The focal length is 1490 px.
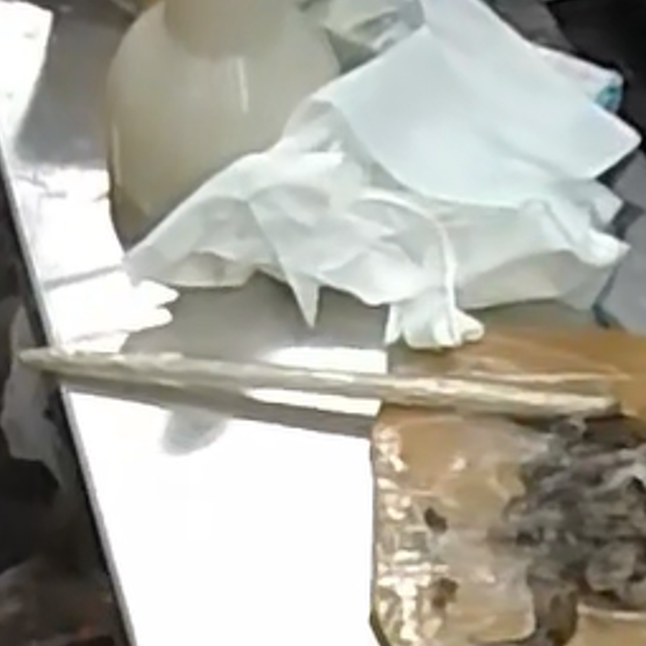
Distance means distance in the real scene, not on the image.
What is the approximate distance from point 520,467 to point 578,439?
22mm

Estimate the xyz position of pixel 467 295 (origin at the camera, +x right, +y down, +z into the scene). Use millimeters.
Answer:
(50, -10, 521)

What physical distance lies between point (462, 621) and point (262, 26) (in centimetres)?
24.7

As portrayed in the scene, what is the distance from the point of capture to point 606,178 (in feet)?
1.84

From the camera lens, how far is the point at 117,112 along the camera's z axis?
564mm

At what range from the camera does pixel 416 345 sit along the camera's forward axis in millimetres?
509

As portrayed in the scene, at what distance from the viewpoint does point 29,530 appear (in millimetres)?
856

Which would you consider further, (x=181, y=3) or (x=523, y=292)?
(x=181, y=3)

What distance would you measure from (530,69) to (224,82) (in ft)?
0.42

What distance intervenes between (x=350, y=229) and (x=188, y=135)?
0.270 feet

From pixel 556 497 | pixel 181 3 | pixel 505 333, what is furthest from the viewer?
pixel 181 3

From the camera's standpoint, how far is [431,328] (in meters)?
0.51

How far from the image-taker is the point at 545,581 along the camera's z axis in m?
0.45

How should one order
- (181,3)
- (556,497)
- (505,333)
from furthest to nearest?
(181,3)
(505,333)
(556,497)

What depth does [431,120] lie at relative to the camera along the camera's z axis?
553mm

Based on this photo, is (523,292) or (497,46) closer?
(523,292)

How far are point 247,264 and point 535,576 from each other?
0.15 meters

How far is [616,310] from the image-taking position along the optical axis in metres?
0.55

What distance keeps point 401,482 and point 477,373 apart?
50 mm

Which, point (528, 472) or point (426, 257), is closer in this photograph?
point (528, 472)

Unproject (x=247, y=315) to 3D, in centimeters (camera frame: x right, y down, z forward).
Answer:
(-2.8, -0.3, 54.0)

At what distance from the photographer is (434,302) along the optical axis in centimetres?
51.4

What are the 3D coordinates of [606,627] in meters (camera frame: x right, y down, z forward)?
(0.084, 0.090, 0.443)
